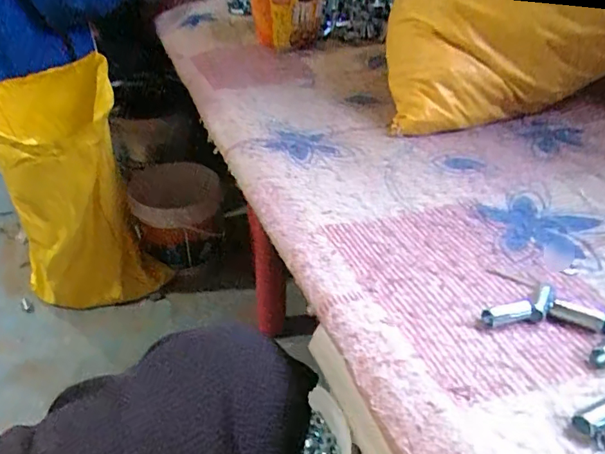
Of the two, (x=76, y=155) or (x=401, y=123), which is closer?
(x=401, y=123)

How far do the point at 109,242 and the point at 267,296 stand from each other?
1.157 feet

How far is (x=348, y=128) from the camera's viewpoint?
0.624 meters

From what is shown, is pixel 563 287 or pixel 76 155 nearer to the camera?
pixel 563 287

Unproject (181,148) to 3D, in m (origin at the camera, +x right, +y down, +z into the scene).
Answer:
(-0.269, -0.174, 1.092)

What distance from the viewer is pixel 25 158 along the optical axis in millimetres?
835

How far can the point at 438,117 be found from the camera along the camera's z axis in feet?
1.906

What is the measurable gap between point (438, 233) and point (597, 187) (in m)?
0.178

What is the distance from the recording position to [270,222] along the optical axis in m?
0.454

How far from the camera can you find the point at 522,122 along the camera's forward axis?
1.976 feet

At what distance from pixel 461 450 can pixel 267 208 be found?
0.270 meters

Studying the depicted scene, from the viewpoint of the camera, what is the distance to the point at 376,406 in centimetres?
29.9

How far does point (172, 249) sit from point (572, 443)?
3.022ft

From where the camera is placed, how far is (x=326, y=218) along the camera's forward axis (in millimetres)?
461

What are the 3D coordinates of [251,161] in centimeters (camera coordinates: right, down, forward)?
(-5.8, -7.4, 55.6)

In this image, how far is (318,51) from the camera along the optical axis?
2.439ft

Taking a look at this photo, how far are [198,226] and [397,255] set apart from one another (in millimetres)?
717

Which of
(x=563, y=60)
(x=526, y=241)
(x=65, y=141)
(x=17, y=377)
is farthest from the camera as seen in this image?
(x=17, y=377)

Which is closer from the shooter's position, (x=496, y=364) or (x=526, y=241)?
(x=496, y=364)

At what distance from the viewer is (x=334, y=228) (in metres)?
0.449

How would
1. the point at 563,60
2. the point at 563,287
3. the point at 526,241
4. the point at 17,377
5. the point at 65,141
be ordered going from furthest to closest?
the point at 17,377 → the point at 65,141 → the point at 563,60 → the point at 526,241 → the point at 563,287

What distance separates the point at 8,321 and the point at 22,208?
25.8 cm

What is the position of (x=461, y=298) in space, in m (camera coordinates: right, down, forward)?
(0.117, 0.052, 0.378)
